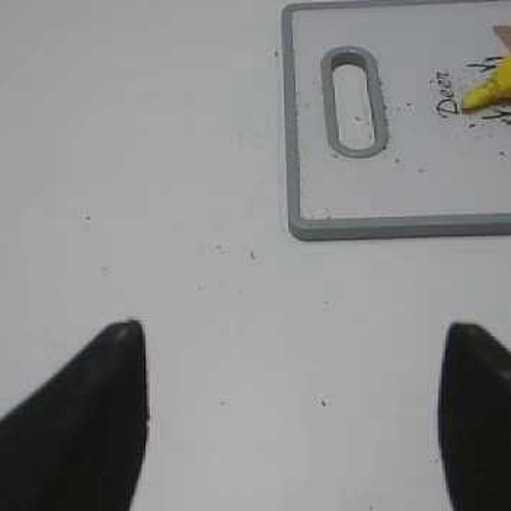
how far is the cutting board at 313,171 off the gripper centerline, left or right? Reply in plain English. Measured sideways from the fingers, the position of the cutting board at 313,171 is 0.7 inches to the right.
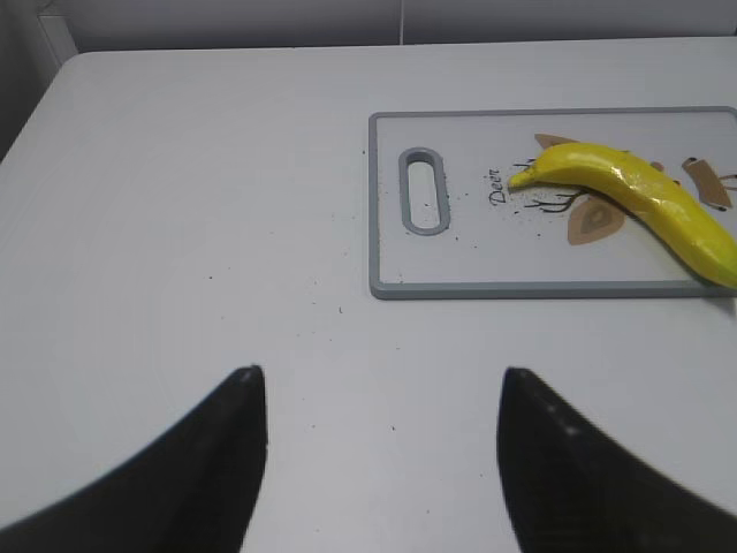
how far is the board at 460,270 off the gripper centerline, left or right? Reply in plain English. Measured sideways from the fingers, the position of the board at 460,270 is 2.5 inches to the right.
